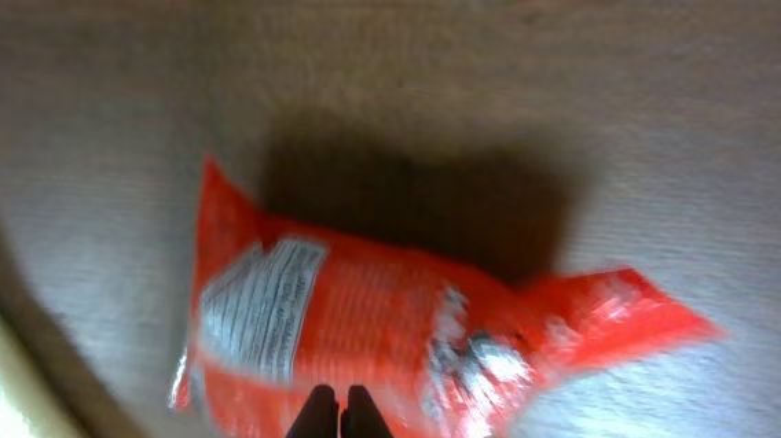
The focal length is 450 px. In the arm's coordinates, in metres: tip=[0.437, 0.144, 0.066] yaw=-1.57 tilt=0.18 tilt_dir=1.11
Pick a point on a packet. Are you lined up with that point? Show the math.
Packet: at (330, 308)
Going straight down, the gripper lands at: (350, 352)
Error right in the picture ≈ -0.006 m
Error up in the picture ≈ 0.009 m
Picture right, in the arm's axes = (cos(yaw), sin(yaw)) = (cos(-1.57), sin(-1.57)) = (0.001, -1.000)
Picture up, in the arm's axes = (-sin(yaw), cos(yaw)) = (1.000, 0.001)
Move = error right × picture right + error up × picture up = -0.006 × (0.001, -1.000) + 0.009 × (1.000, 0.001) = (0.009, 0.006) m
Goal = tip + move = (0.437, 0.144) + (0.009, 0.006) = (0.446, 0.150) m
Distance to move = √(0.009² + 0.006²) = 0.011 m
Lined up (within 0.02 m)? 0.011 < 0.02, so yes
